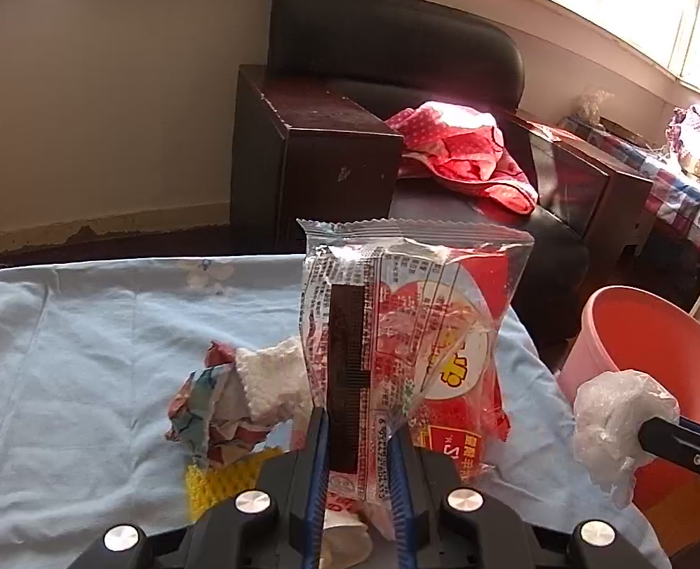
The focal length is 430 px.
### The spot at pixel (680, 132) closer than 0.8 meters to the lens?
no

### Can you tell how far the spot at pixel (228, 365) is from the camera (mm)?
218 millimeters

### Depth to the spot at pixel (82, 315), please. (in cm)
30.6 centimeters

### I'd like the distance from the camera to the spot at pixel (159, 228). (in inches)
50.9 inches

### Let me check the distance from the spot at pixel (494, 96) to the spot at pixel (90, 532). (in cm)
136.6 centimeters

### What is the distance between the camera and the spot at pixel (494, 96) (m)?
1.186 meters

